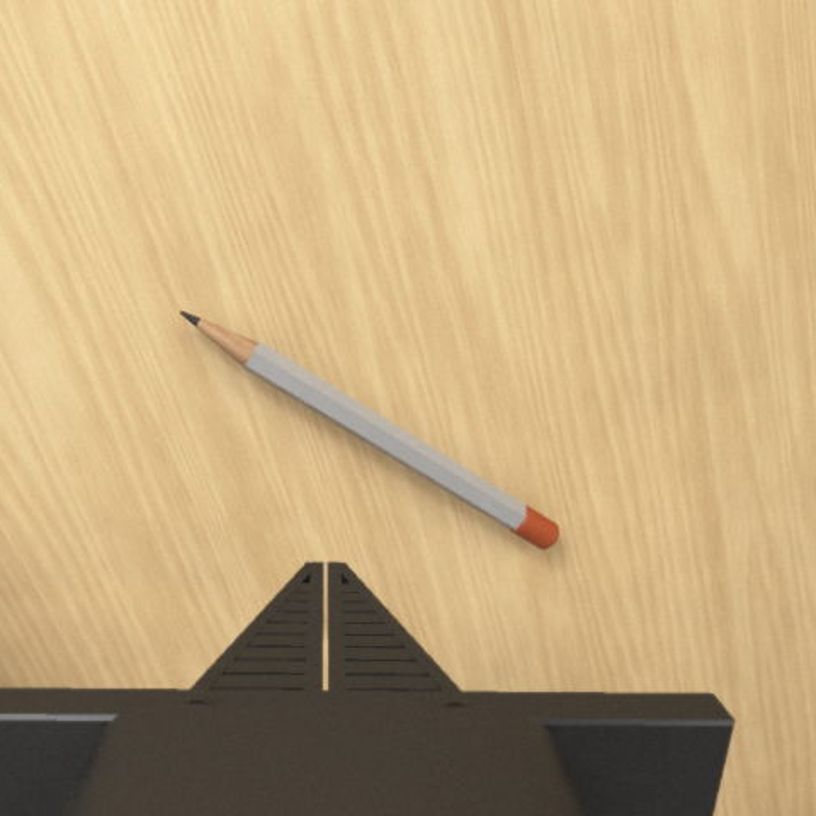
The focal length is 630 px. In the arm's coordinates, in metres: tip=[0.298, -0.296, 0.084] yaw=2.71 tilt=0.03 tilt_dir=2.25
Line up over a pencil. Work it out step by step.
Pencil: pixel (381, 434)
Spot straight below the gripper: (320, 447)
Gap right in the picture ~ 0.019 m
Gap up in the picture ~ 0.008 m
Picture right, in the arm's axes = (cos(yaw), sin(yaw)) = (cos(2.71), sin(2.71)) = (-0.908, 0.418)
Picture up, in the arm's axes = (-sin(yaw), cos(yaw)) = (-0.418, -0.908)
Move = gap right * picture right + gap up * picture up = 0.019 * (-0.908, 0.418) + 0.008 * (-0.418, -0.908) = (-0.021, 0.001) m
Goal = tip + move = (0.298, -0.296) + (-0.021, 0.001) = (0.277, -0.295) m
Length of the move = sqrt((-0.021)**2 + 0.001**2) = 0.021 m
Lined up before the move (within 0.02 m)? 0.021 >= 0.02, so no
